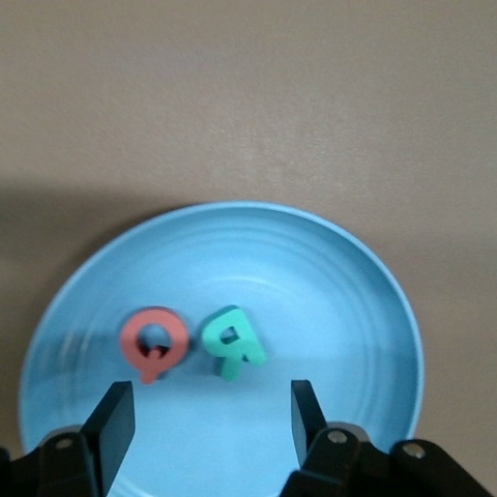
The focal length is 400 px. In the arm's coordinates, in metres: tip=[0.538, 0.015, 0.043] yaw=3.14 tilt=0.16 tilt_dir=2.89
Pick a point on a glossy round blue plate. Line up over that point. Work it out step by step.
Glossy round blue plate: at (340, 312)
Spot straight below the gripper: (203, 353)
Error right in the image ≈ 0.073 m
Error up in the image ≈ 0.017 m
Image right, in the arm's axes = (cos(yaw), sin(yaw)) = (cos(3.14), sin(3.14)) = (-1.000, 0.002)
Image up, in the arm's axes = (-sin(yaw), cos(yaw)) = (-0.002, -1.000)
Move = error right * image right + error up * image up = 0.073 * (-1.000, 0.002) + 0.017 * (-0.002, -1.000) = (-0.073, -0.017) m
New position = tip + move = (0.538, 0.015) + (-0.073, -0.017) = (0.465, -0.002) m
Distance to move = sqrt((-0.073)^2 + (-0.017)^2) = 0.075 m
Lined up already (within 0.02 m)? 0.075 >= 0.02, so no
